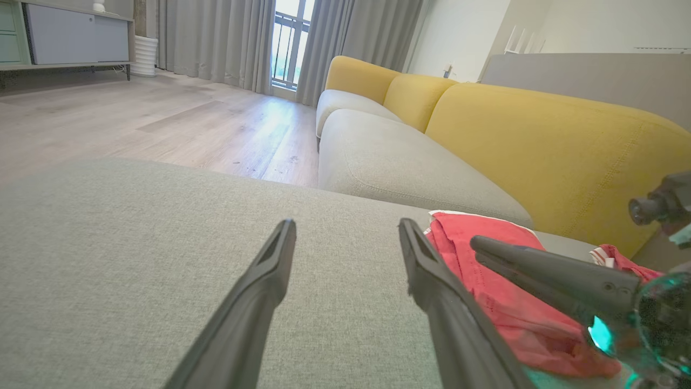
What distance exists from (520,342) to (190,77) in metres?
3.870

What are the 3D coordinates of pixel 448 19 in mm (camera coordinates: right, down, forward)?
(923, -1667, 2309)

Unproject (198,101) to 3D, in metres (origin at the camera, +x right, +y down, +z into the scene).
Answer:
(-1.242, -0.884, 2.208)

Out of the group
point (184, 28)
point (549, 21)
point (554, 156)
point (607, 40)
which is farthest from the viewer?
point (184, 28)

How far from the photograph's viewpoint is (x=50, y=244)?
20.1 centimetres

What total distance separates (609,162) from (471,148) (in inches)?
21.94

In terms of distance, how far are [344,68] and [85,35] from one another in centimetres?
197.7

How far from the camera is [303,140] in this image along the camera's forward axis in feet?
6.498

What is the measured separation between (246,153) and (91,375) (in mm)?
1445

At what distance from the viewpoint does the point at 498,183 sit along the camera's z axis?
933mm

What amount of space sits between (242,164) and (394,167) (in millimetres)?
914

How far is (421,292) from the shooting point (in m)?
0.082

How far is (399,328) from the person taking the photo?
0.210 m

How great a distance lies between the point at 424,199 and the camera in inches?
24.81

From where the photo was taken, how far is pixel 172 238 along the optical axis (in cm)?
23.7

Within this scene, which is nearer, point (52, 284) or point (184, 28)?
point (52, 284)

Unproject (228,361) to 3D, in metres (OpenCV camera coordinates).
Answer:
(-0.026, 0.034, 0.057)

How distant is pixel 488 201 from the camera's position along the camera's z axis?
0.690m

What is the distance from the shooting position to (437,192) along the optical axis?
0.654 m

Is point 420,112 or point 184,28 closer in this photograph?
point 420,112

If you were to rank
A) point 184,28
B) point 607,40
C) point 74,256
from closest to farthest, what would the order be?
point 74,256, point 607,40, point 184,28

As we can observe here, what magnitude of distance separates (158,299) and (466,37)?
2.442 meters
